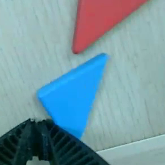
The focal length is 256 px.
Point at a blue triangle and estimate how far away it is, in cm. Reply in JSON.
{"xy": [73, 95], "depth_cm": 11.4}
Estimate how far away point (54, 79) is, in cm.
11.7
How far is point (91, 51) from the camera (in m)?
0.113
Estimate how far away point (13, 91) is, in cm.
11.8
